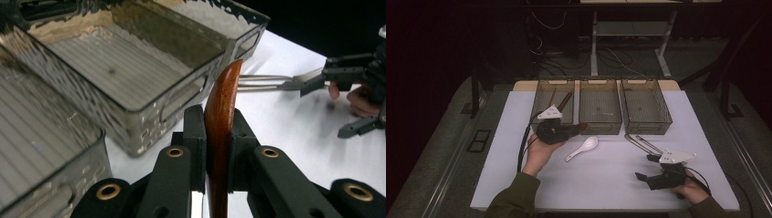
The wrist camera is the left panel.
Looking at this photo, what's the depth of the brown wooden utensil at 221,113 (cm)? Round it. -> Depth: 8 cm.
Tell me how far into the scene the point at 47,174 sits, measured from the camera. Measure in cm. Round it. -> That's 18 cm.
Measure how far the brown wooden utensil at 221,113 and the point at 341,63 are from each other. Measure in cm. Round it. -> It's about 31 cm.
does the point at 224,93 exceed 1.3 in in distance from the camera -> Yes.
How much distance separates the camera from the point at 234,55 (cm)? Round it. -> Looks like 30 cm.
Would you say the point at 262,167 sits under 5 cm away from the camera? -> No.
